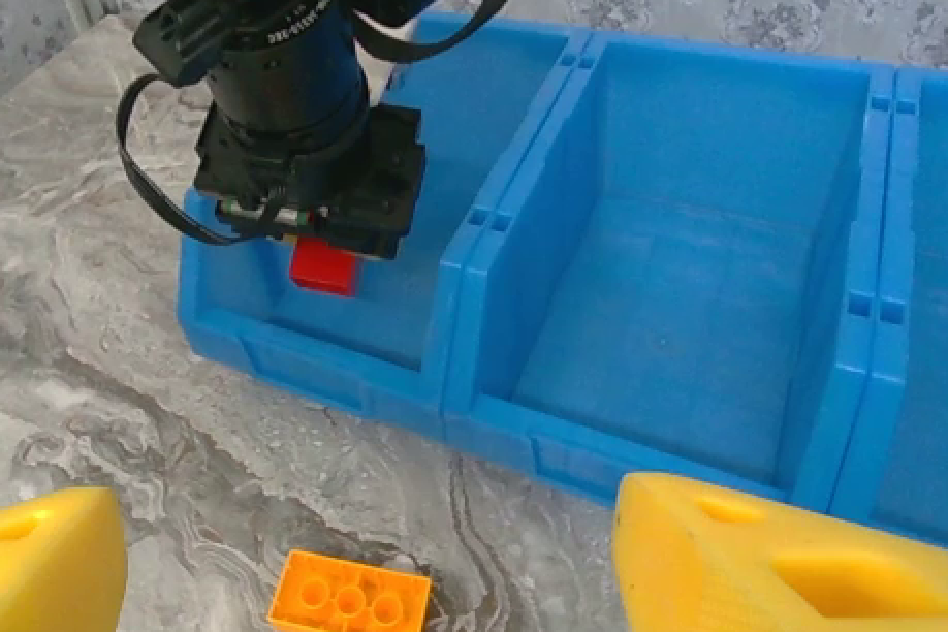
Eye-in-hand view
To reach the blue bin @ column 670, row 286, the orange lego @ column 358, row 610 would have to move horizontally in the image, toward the right.
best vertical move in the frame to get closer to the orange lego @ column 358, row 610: down
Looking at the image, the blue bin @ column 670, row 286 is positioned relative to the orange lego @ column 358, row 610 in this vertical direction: up.
